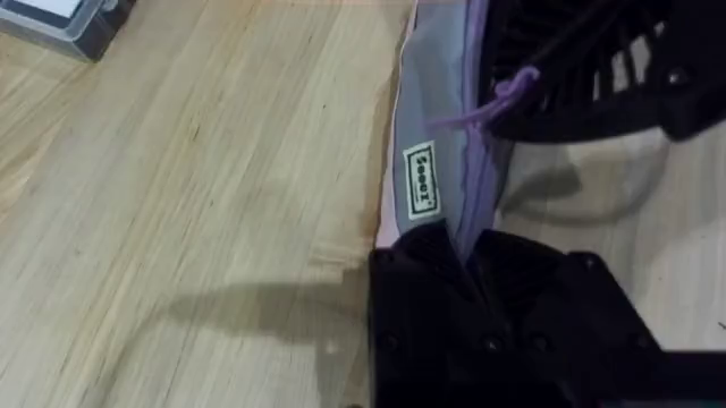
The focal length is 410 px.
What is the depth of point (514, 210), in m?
0.279
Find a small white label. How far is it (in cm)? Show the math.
Position in the image: (422, 185)
Edges: (418, 144), (425, 216)
Size in pixels = sqrt((425 - 418)^2 + (216 - 144)^2) = 72 px
Physical size ≈ 3.6 cm
Distance = focal length * physical size / size in pixels = 410 * 3.6 / 72 = 20.5 cm
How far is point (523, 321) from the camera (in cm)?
13.5
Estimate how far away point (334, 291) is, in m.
0.255
